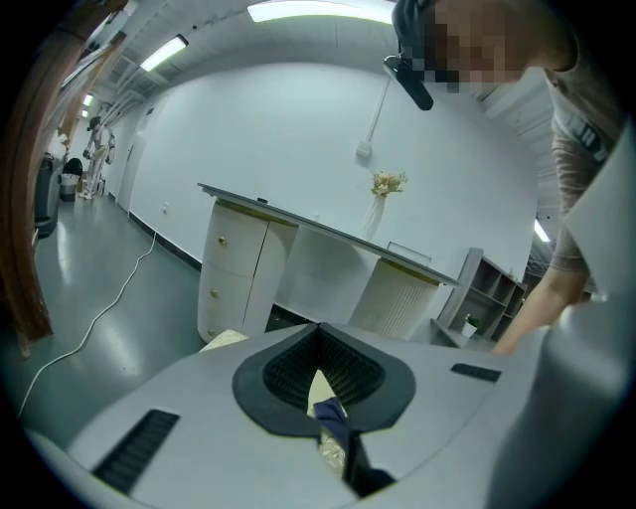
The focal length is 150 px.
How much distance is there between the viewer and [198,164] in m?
1.027

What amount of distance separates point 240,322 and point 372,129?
1.387 meters

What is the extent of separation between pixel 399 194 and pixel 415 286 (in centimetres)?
66.5

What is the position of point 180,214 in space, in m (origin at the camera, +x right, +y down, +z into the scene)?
(-1.310, -0.368, 1.117)

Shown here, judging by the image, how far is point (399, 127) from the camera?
805 millimetres

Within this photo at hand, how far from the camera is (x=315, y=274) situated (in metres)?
1.010

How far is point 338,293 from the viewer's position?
1.008 metres

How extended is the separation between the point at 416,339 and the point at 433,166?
1.336 meters

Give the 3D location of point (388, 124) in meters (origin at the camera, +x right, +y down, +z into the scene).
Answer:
(0.497, -0.906, 0.814)

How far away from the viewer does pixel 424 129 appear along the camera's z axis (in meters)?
0.777

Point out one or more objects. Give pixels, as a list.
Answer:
- cloth (333, 423)

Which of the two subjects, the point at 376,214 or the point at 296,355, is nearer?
the point at 296,355

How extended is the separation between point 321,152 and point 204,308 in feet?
3.692

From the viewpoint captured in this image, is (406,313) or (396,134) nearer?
(406,313)

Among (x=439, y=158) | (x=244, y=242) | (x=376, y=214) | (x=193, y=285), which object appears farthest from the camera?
(x=193, y=285)

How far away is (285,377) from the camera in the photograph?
62 millimetres

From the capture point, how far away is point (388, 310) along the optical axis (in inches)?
21.04

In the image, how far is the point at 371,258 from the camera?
0.950m
